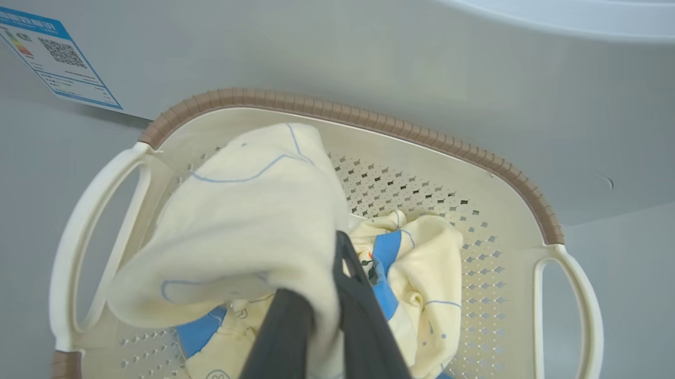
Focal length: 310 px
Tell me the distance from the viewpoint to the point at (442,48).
approx. 6.1 inches
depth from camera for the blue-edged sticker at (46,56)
approx. 8.6 inches
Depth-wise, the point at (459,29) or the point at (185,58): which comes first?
the point at (459,29)
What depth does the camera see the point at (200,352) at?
approx. 8.3 inches
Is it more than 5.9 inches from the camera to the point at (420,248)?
yes
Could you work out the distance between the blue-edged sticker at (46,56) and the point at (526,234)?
approx. 15.1 inches
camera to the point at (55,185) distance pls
approx. 10.7 inches
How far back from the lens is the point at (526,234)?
approx. 9.0 inches
